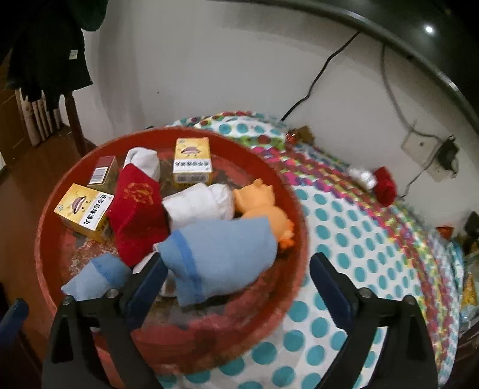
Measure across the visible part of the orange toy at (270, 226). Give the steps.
Real size ~ 8.0 cm
Edges: (247, 185), (284, 249)
Apparent size = sqrt((284 - 247)**2 + (249 - 185)**2) = 74 px
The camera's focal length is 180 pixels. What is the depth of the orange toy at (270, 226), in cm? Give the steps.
Depth = focal length * real size / apparent size = 180 * 8.0 / 74 = 19.5 cm
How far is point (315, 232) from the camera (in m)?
0.237
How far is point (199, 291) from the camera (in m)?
0.114
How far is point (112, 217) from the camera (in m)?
0.145
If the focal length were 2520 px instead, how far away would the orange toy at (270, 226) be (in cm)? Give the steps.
Depth = focal length * real size / apparent size = 2520 * 8.0 / 74 = 272.4 cm
